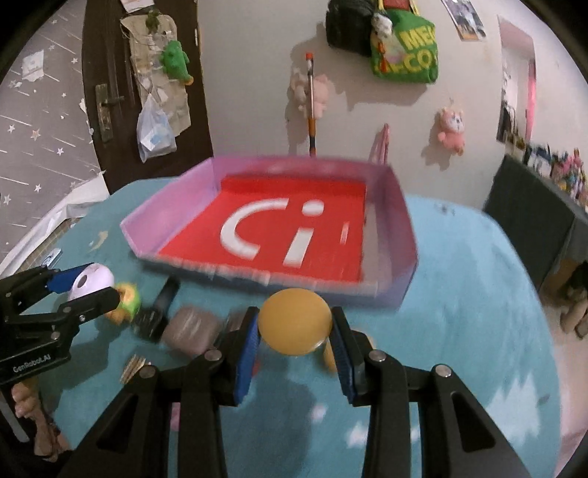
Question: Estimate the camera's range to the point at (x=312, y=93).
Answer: Its depth is about 93.8 centimetres.

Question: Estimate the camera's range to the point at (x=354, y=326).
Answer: Its depth is about 18.2 centimetres.

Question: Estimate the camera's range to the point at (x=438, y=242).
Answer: Its depth is about 26.8 centimetres.

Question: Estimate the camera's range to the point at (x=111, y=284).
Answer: Its depth is about 13.6 centimetres.

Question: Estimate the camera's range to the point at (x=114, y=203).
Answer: Its depth is about 45.9 centimetres.

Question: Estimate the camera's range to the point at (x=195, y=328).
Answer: Its depth is about 16.7 centimetres.

